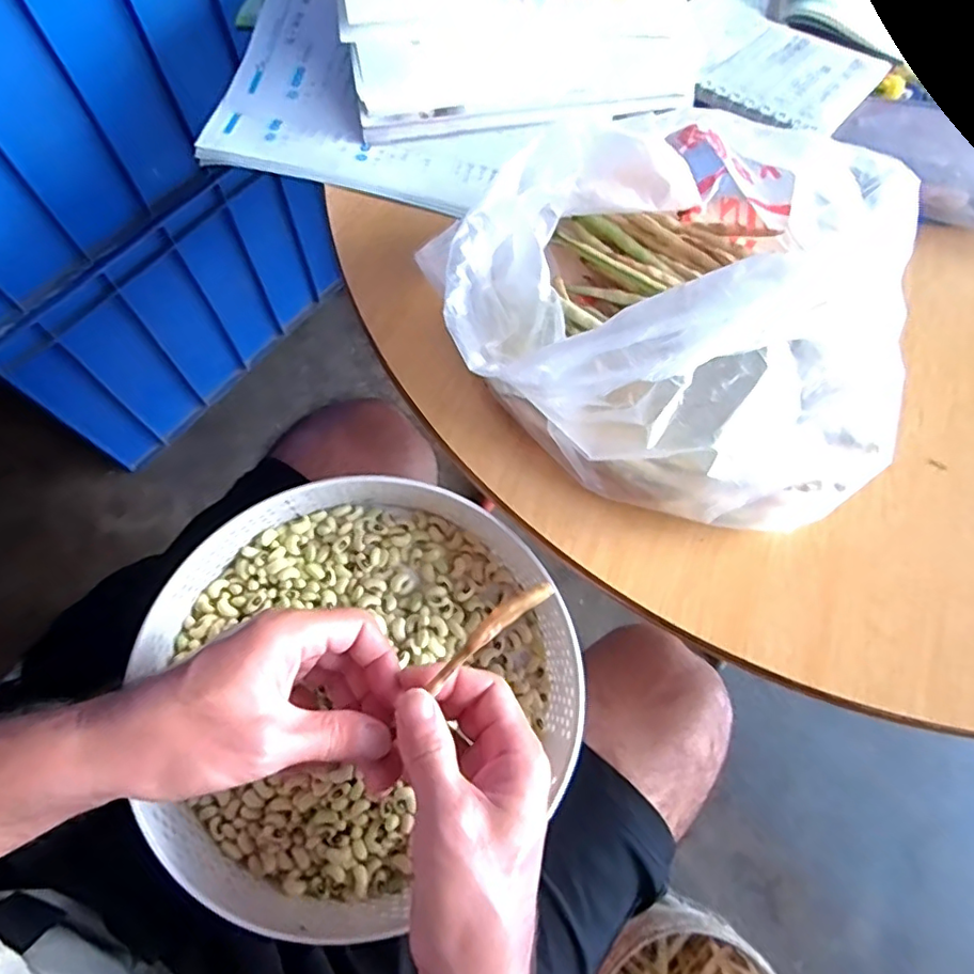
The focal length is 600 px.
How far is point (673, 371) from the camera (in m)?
0.270
